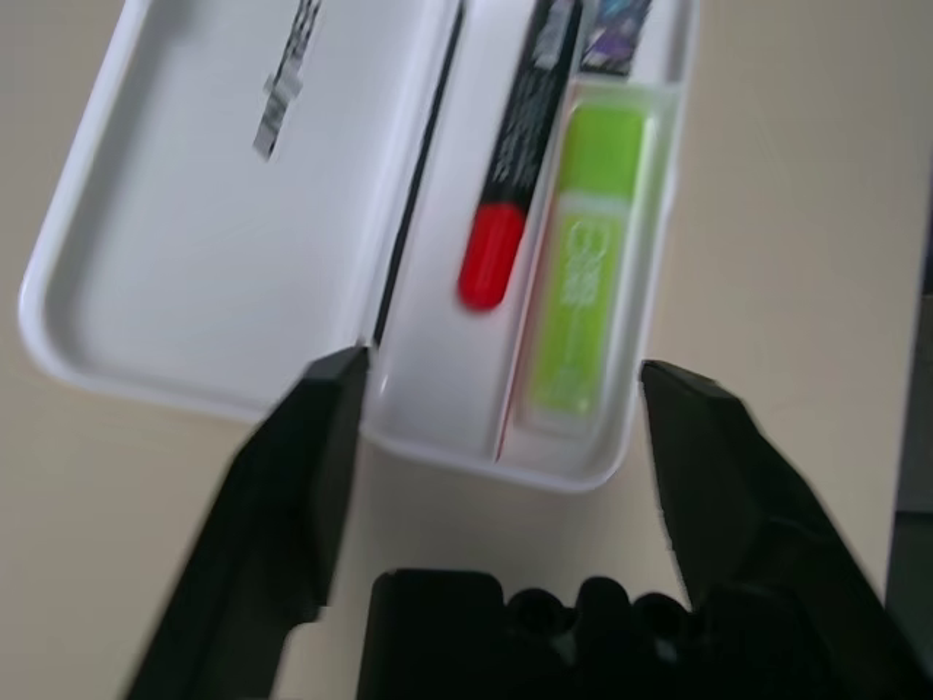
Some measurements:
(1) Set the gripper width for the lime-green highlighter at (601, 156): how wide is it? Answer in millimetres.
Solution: 24 millimetres.
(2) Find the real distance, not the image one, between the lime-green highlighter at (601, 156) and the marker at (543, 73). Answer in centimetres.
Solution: 3.6 centimetres.
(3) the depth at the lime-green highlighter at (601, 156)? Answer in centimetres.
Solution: 19.2 centimetres.
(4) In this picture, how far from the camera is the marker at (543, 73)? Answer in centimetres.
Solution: 19.8 centimetres.
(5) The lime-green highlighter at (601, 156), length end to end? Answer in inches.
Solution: 4.5 inches.
